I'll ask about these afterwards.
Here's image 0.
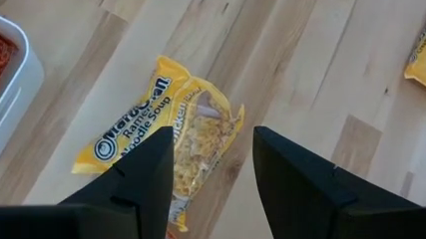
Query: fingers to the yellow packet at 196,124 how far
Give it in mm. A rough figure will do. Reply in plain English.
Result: Measured from the fingertips, the yellow packet at 196,124 is 200 millimetres away.
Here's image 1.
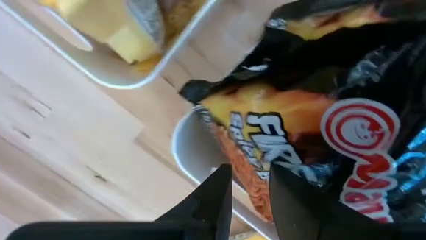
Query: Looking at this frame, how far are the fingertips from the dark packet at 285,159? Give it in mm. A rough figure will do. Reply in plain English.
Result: Measured at the fingertips, my distance to the dark packet at 285,159 is 18 millimetres.
